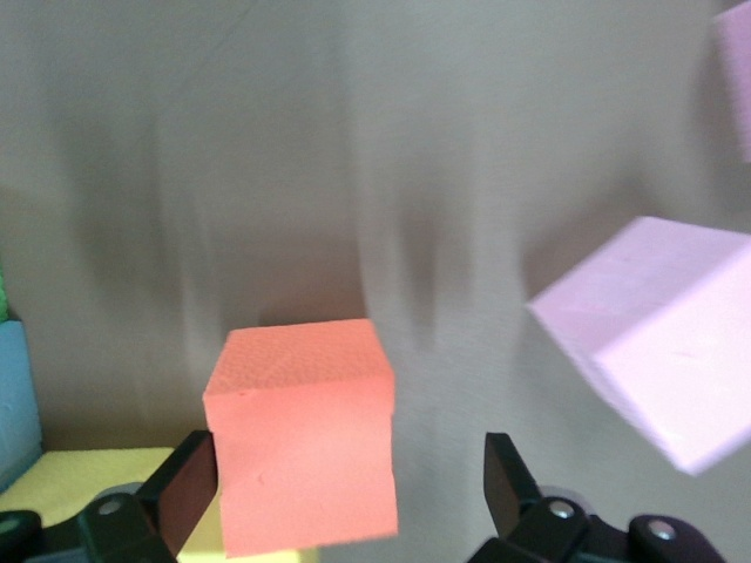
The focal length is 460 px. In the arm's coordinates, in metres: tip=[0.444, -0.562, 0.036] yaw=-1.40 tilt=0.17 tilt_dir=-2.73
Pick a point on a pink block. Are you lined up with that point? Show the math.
Pink block: pixel (650, 317)
Spot straight below the gripper: (350, 458)
Offset right in the picture ≈ 0.099 m
Offset up in the picture ≈ 0.054 m
Picture right, in the arm's axes = (cos(yaw), sin(yaw)) = (cos(-1.40), sin(-1.40)) = (0.170, -0.985)
Picture up, in the arm's axes = (-sin(yaw), cos(yaw)) = (0.985, 0.170)
Move = offset right × picture right + offset up × picture up = 0.099 × (0.170, -0.985) + 0.054 × (0.985, 0.170) = (0.070, -0.088) m
Target = tip + move = (0.444, -0.562) + (0.070, -0.088) = (0.514, -0.650) m
Distance to move = √(0.070² + (-0.088)²) = 0.112 m
Lined up (within 0.02 m)? 0.112 ≥ 0.02, so no
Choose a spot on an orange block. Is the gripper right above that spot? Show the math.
Orange block: pixel (298, 398)
Spot straight below the gripper: (350, 458)
Offset right in the picture ≈ -0.014 m
Offset up in the picture ≈ 0.035 m
Picture right, in the arm's axes = (cos(yaw), sin(yaw)) = (cos(-1.40), sin(-1.40)) = (0.170, -0.985)
Picture up, in the arm's axes = (-sin(yaw), cos(yaw)) = (0.985, 0.170)
Move = offset right × picture right + offset up × picture up = -0.014 × (0.170, -0.985) + 0.035 × (0.985, 0.170) = (0.032, 0.020) m
Target = tip + move = (0.444, -0.562) + (0.032, 0.020) = (0.476, -0.542) m
Distance to move = √(0.032² + 0.020²) = 0.038 m
Lined up (within 0.02 m)? 0.038 ≥ 0.02, so no
